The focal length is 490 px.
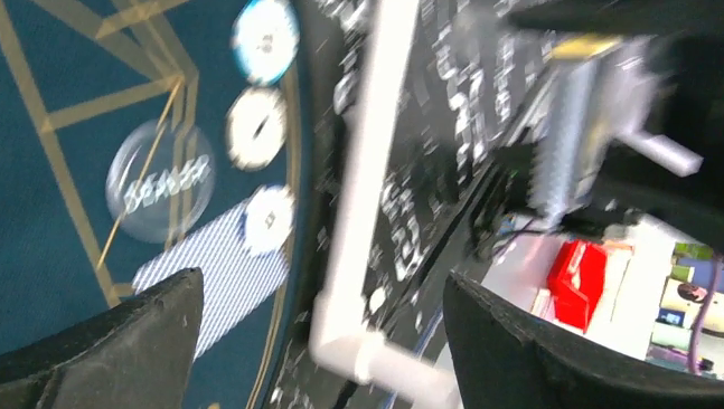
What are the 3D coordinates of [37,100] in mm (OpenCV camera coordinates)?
(-115, -37, 164)

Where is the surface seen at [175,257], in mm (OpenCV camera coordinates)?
(-89, 25, 225)

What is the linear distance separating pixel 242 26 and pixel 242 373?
0.633 feet

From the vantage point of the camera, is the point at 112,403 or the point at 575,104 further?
the point at 575,104

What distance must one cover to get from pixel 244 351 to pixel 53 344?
0.676 feet

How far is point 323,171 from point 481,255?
1.118ft

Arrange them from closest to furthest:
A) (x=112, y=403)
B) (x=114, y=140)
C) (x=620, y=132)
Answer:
1. (x=112, y=403)
2. (x=114, y=140)
3. (x=620, y=132)

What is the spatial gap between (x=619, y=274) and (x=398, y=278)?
2750 mm

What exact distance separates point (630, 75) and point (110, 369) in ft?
0.835

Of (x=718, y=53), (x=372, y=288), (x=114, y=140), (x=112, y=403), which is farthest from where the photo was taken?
(x=372, y=288)

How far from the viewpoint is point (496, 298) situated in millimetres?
115

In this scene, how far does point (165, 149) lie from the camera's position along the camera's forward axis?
20.9 cm

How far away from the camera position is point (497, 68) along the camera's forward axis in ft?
1.779

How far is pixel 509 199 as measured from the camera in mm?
609

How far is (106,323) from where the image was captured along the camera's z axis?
0.093m

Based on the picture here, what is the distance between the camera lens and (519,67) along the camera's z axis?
604 mm

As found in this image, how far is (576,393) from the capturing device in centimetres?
7.1

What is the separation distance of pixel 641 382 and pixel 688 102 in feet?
0.732

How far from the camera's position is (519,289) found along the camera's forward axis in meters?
0.812

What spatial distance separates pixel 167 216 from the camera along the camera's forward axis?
0.708ft

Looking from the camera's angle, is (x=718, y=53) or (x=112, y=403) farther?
(x=718, y=53)

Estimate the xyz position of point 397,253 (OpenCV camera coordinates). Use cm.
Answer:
(3.1, 4.3, 42.7)
